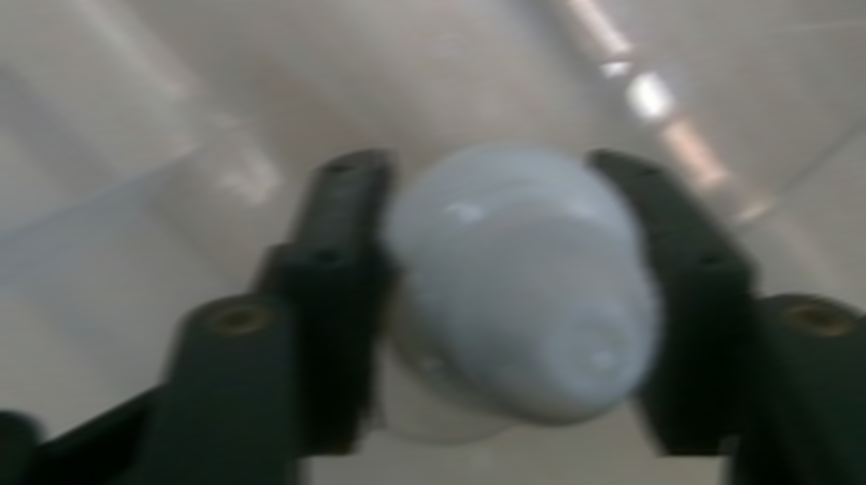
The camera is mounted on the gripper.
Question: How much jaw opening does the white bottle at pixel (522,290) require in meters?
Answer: 0.030

